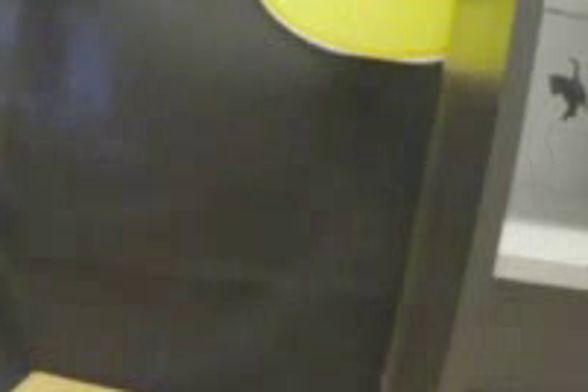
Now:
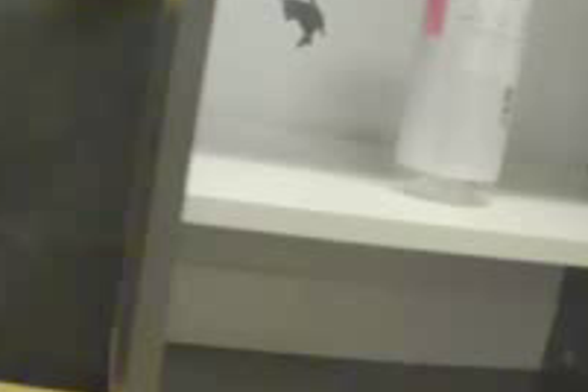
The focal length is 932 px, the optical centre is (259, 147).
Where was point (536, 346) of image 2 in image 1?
out of view
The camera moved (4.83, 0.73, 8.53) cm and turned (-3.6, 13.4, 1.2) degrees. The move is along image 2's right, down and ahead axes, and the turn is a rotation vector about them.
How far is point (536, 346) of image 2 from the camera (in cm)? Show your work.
Match in image 1: out of view, so can't triangulate
Depth ≈ 80.9 cm
